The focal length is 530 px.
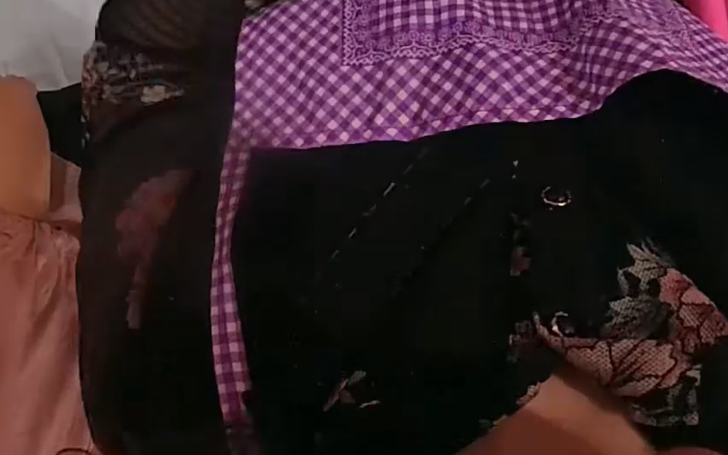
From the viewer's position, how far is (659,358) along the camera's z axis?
12.3 cm

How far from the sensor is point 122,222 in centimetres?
22.2

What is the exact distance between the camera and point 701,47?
17.5 centimetres

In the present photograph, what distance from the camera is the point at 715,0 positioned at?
0.670 ft
